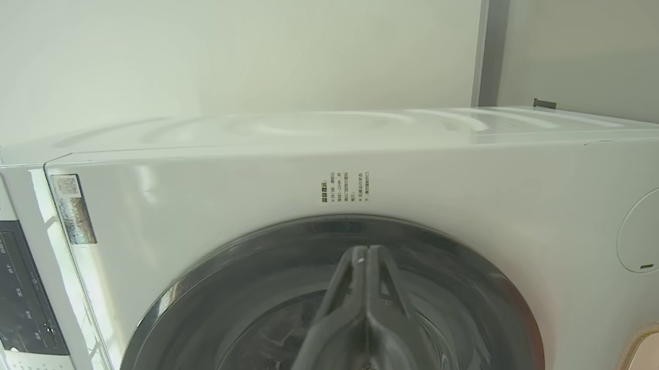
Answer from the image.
- depth at the surface at <227, 304>: 417mm
- real distance the surface at <484, 21> to the surface at <583, 304>: 758mm
- depth to the surface at <583, 304>: 427mm
- more distant: the surface at <402, 159> or the surface at <21, 341>: the surface at <21, 341>
- farther-by the surface at <484, 21> vs the surface at <435, 317>: 525mm
